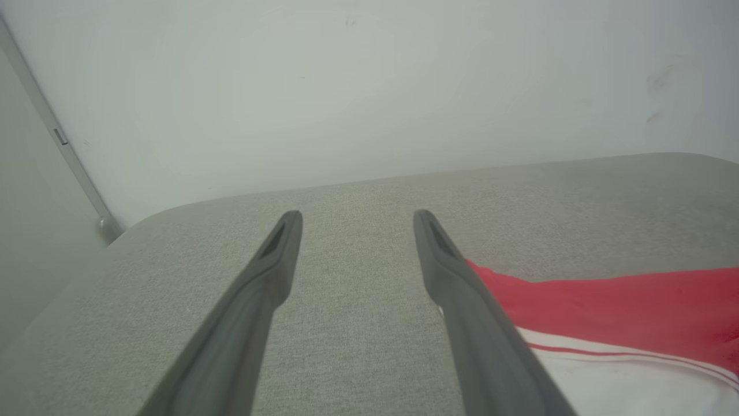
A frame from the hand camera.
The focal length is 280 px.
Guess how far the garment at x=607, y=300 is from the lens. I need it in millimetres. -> 232 mm
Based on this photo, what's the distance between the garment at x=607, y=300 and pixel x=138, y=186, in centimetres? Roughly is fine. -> 89 cm
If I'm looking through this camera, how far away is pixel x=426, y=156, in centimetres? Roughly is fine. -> 68 cm
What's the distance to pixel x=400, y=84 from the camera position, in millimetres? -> 598 mm
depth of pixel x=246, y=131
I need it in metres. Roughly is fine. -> 0.62 m
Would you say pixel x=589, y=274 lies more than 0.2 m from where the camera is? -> Yes
